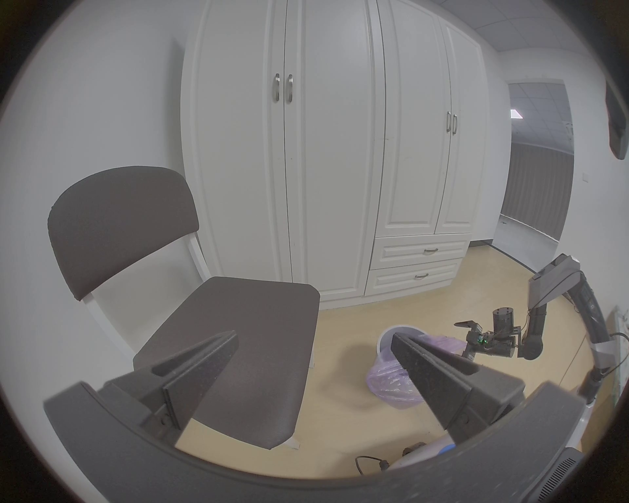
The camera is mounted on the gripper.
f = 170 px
**Question:** Would you say pixel [395, 381] is behind pixel [328, 209], depth-wise, from the camera's view? Reply YES or NO.
**Answer:** NO

**Question:** Would you say pixel [247, 382] is behind pixel [279, 218], depth-wise, from the camera's view? Reply YES or NO.
**Answer:** NO

**Question:** Would you say pixel [450, 227] is behind pixel [378, 374], depth-wise, from the camera's view? Reply YES or NO.
**Answer:** YES

**Question:** How much is the distance from pixel [450, 227] to pixel [279, 218]?
**Answer:** About 976 mm.

